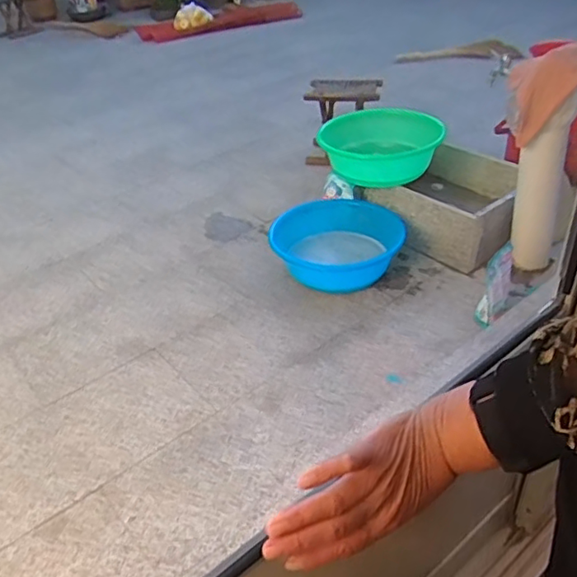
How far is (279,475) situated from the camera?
1.150 meters

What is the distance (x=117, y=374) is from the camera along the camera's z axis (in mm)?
1420

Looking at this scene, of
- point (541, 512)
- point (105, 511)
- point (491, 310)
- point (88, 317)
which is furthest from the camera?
point (88, 317)

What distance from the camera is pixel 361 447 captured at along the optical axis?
436mm

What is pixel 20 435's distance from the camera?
127.5cm

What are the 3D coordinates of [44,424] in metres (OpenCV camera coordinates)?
(-0.543, 0.303, 1.298)

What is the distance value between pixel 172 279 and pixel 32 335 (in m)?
0.411

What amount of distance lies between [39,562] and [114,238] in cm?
109.0

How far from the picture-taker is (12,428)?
50.98 inches

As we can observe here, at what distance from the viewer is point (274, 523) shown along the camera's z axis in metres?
0.415

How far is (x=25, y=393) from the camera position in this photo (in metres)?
1.376

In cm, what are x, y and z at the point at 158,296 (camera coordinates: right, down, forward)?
(-37.3, 2.3, 167.4)

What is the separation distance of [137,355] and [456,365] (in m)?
0.774

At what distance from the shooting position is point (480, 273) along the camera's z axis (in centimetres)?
161.3

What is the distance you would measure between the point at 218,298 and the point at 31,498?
0.690m

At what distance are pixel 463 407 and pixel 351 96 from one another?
180.6cm

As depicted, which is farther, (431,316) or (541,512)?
(431,316)

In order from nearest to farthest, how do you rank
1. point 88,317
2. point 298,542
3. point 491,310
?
point 298,542
point 491,310
point 88,317

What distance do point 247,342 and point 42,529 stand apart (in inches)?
24.08

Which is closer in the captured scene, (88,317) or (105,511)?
(105,511)

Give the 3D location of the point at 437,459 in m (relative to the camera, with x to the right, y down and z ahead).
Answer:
(0.117, 0.134, 0.457)

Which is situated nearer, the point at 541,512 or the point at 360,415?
the point at 541,512

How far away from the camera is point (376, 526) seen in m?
0.444
